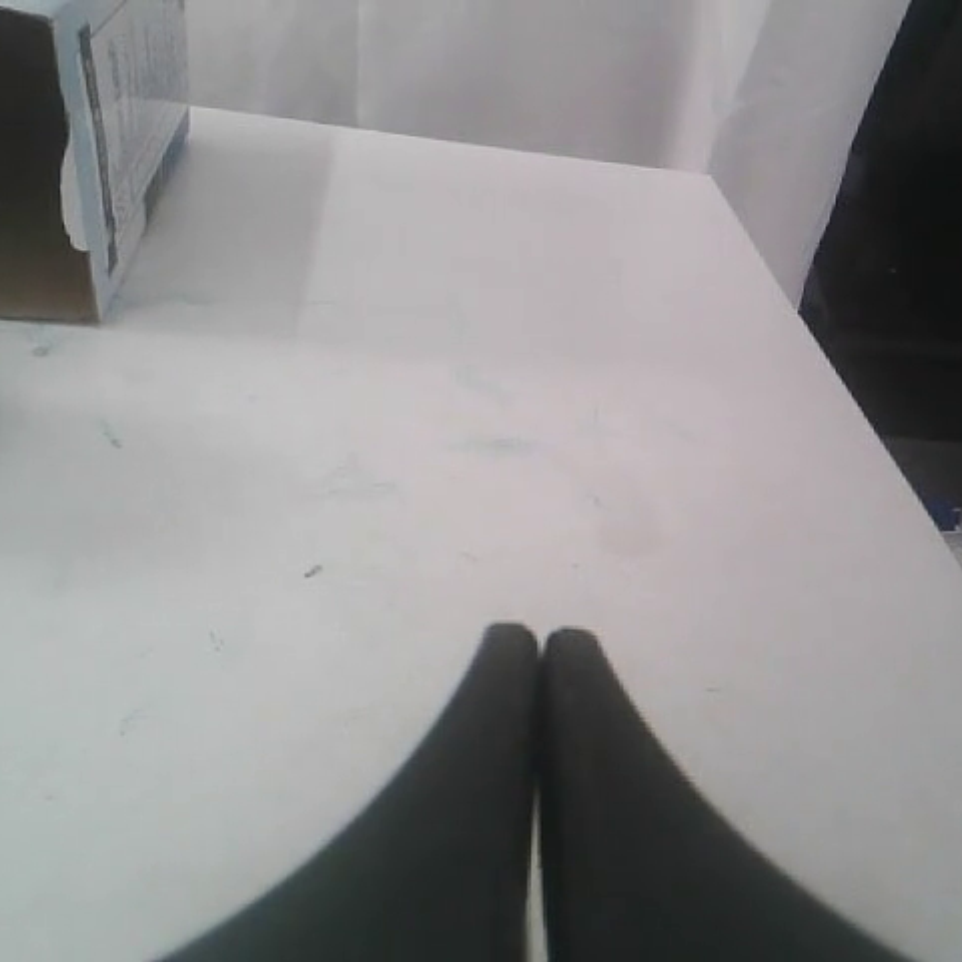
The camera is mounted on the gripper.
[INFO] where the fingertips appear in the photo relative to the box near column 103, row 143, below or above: below
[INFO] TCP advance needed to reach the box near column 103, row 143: 34.3 centimeters
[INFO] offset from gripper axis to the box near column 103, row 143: 18.2 centimeters to the left; 4.2 centimeters up
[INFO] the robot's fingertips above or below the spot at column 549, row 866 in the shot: above
